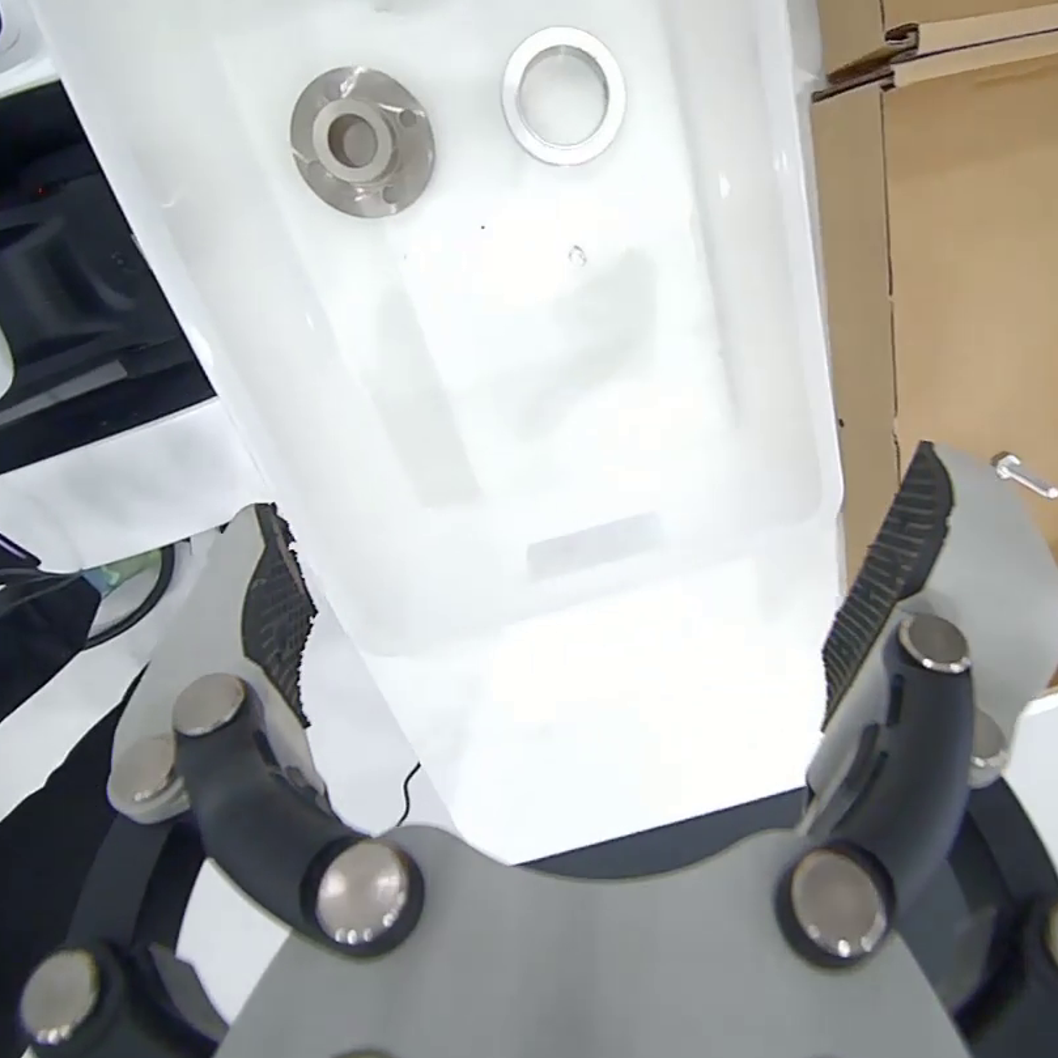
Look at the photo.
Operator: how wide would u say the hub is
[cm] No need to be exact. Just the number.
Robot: 6
